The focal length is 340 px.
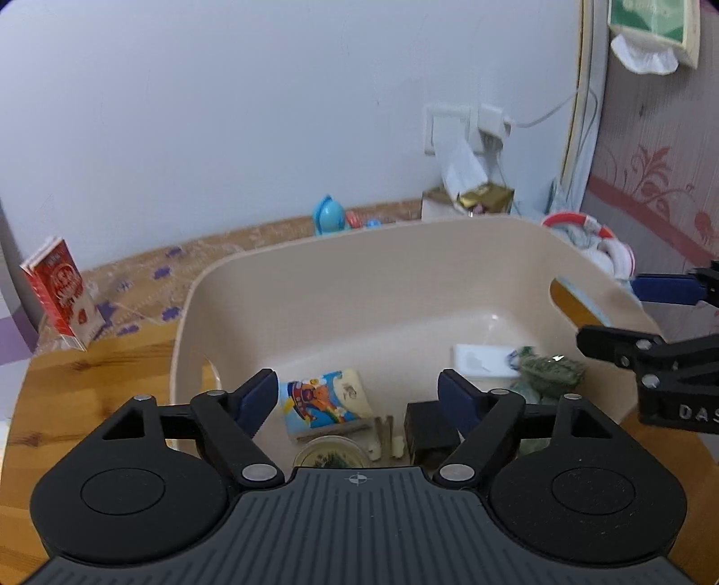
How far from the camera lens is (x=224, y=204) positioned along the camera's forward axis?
49.2 cm

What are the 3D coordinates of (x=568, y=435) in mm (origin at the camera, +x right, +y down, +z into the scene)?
(53, 35, 67)

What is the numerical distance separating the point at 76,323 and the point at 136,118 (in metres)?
0.297

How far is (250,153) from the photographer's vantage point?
457 mm

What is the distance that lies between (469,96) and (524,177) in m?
0.242

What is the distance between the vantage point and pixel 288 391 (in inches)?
9.83

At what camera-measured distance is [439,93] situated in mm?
483

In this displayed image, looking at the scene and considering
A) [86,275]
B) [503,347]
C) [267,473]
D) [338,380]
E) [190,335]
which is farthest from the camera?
[86,275]

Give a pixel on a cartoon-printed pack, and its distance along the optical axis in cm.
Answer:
(321, 403), 24.2 cm

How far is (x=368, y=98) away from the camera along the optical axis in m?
0.459

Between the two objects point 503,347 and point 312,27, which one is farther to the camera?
point 312,27

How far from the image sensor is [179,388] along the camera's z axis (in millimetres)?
145

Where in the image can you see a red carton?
(60, 294)

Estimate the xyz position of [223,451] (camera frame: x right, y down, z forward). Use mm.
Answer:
(-31, 36, 66)

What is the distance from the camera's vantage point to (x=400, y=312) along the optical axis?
31.0 centimetres

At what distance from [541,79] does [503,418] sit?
0.712 meters

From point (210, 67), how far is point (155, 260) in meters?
0.301

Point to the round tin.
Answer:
(330, 454)

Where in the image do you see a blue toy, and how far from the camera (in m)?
[330, 218], 0.427 m

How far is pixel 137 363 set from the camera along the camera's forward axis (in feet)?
0.971

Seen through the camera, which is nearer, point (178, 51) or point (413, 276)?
point (413, 276)

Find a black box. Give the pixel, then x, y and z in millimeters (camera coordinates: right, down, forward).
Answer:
(429,432), at (48, 93, 210)

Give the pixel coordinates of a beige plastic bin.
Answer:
(341, 279)
